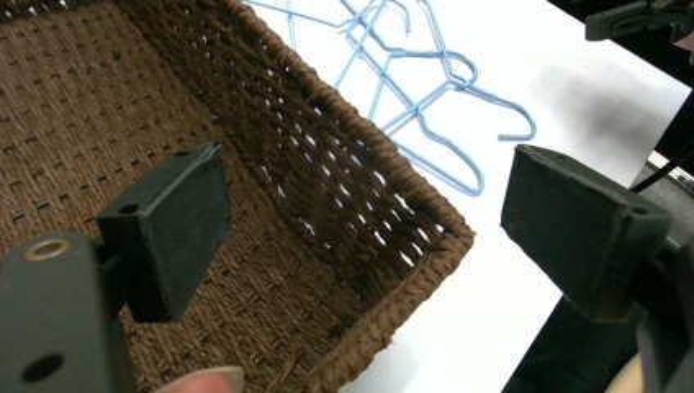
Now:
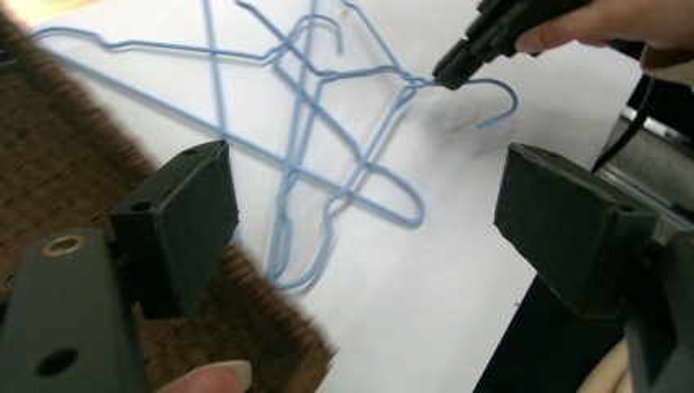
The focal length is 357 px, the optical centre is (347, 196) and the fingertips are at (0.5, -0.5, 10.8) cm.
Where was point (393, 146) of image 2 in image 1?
[450, 124]
